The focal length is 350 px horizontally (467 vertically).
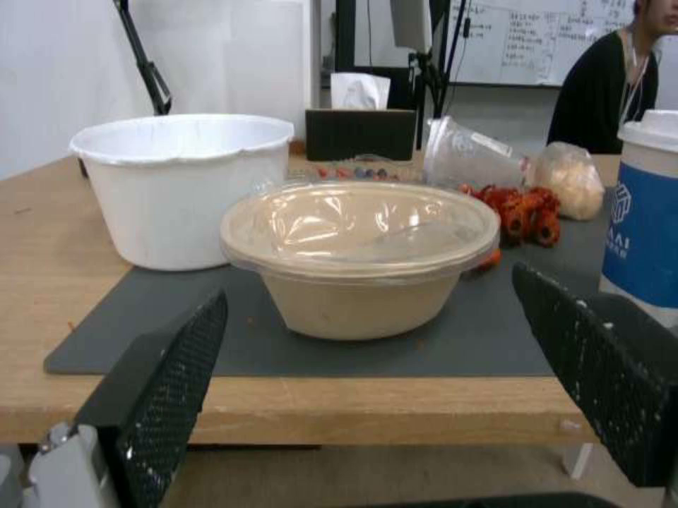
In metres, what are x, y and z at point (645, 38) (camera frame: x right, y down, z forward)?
(1.395, -0.750, 1.549)

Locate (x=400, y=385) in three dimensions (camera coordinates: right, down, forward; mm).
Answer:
(41, 63, 225)

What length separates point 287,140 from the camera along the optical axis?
0.356 metres

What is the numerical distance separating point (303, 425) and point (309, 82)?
2.146 feet

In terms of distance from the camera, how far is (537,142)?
2764 millimetres

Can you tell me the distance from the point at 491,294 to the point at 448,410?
0.437 feet

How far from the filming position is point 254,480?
1.061m

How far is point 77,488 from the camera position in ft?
0.191

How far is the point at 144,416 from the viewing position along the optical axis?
0.071 metres

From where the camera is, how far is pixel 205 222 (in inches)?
12.50

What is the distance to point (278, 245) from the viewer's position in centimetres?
28.1

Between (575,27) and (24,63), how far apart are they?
2.959 metres

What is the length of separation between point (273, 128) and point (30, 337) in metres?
0.292

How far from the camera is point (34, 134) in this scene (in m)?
0.775

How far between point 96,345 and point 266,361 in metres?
0.130

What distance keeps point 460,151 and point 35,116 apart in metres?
0.904

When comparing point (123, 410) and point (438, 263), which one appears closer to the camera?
point (123, 410)

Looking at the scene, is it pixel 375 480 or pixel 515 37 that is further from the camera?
pixel 515 37

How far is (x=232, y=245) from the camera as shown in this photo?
0.727ft

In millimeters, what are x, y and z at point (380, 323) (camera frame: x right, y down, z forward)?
(29, 34, 237)

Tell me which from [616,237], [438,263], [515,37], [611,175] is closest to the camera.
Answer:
[438,263]

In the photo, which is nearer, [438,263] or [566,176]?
[438,263]

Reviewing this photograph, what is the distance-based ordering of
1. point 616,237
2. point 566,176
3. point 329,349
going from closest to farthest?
point 329,349 < point 616,237 < point 566,176
